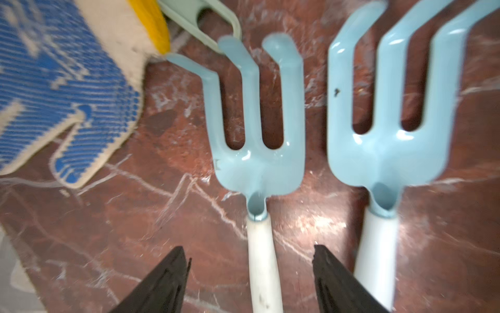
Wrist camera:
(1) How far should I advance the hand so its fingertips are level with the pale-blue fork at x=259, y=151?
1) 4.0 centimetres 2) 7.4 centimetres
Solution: 1) 4.0 centimetres
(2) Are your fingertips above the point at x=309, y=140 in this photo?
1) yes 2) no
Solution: 2) no
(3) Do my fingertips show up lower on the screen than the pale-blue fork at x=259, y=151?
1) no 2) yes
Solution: 2) yes
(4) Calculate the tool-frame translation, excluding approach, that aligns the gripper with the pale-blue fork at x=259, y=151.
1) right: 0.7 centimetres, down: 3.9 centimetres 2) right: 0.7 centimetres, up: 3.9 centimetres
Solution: 2) right: 0.7 centimetres, up: 3.9 centimetres
